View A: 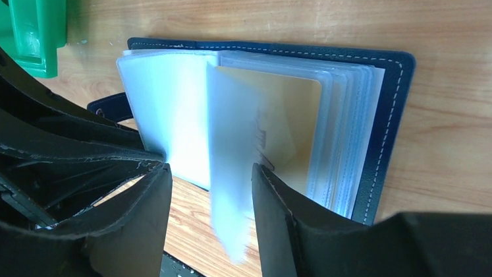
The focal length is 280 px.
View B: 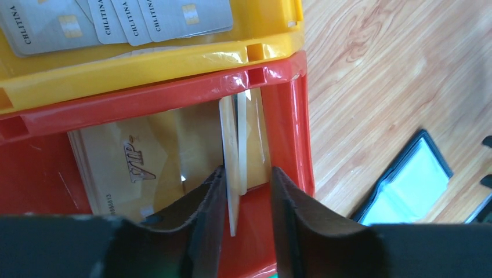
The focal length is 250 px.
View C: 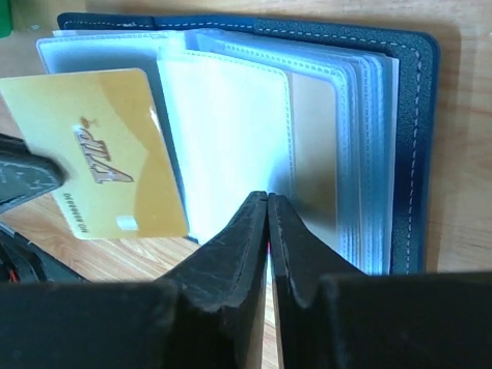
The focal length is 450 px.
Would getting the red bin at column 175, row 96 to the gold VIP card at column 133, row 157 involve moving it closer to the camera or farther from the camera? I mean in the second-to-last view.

farther

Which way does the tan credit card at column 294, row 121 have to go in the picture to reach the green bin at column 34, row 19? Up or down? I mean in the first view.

up

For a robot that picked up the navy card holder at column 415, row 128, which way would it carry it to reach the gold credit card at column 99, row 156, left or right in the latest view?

left

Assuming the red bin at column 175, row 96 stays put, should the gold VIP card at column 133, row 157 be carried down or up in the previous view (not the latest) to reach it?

up

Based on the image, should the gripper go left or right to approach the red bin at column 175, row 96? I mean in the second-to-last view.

left

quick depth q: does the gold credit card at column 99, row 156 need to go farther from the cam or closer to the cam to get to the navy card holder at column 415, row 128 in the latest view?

closer

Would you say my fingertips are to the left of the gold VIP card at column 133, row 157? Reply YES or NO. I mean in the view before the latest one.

NO

